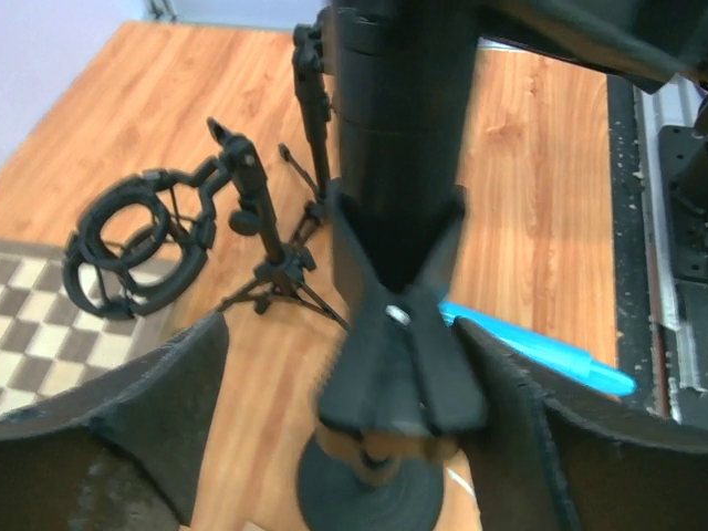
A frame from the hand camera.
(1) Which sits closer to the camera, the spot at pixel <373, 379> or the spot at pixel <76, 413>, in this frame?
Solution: the spot at pixel <76, 413>
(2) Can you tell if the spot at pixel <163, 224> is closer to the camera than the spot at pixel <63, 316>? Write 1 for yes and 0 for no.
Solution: 1
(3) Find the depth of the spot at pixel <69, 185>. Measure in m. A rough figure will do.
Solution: about 0.55 m
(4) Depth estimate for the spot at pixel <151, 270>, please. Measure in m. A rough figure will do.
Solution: about 0.45 m
